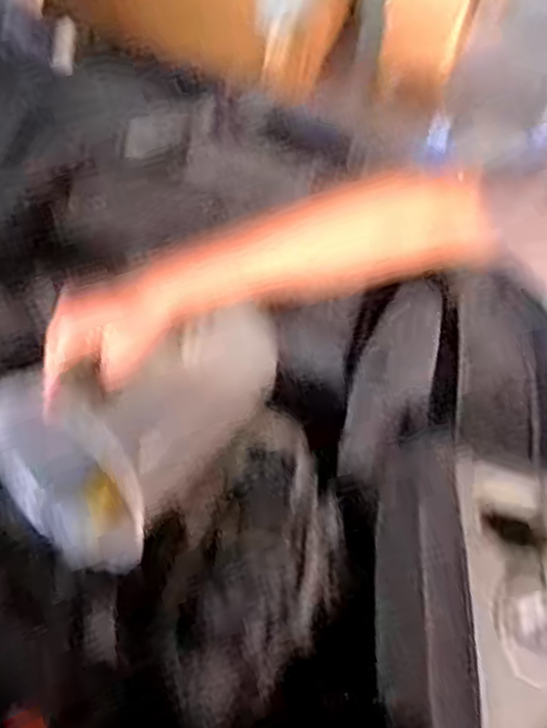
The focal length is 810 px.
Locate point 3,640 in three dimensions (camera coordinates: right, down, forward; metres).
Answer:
(-0.258, 0.264, 0.805)

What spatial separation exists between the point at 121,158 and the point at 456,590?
33.23 inches

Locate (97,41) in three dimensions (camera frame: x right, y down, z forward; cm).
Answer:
(-31.6, -58.0, 144.2)

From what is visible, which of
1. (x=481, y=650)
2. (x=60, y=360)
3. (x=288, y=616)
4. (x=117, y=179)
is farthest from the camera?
(x=117, y=179)

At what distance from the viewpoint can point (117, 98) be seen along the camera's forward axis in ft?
4.470

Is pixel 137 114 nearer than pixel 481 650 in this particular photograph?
No

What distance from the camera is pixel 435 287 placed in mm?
1205

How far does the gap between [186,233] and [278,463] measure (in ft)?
1.573

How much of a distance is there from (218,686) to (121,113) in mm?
917

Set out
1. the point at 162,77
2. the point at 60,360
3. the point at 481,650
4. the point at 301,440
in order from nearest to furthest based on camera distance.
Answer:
the point at 60,360
the point at 481,650
the point at 301,440
the point at 162,77

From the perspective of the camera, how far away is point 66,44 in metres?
1.408

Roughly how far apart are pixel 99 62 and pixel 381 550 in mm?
1021

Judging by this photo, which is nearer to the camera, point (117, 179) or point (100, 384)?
point (100, 384)

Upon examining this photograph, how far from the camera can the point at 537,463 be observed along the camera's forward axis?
1104 mm

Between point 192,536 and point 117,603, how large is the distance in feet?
0.419

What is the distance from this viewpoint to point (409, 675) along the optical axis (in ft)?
2.568

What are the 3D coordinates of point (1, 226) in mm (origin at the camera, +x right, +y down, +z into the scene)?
(-382, -194, 1148)

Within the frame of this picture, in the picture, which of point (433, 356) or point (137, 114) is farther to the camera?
point (137, 114)

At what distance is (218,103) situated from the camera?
145.5 centimetres

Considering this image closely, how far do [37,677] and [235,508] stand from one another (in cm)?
28.2

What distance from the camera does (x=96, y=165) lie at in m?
1.267

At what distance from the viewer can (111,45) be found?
1466 millimetres

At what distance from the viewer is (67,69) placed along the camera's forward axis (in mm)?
1410
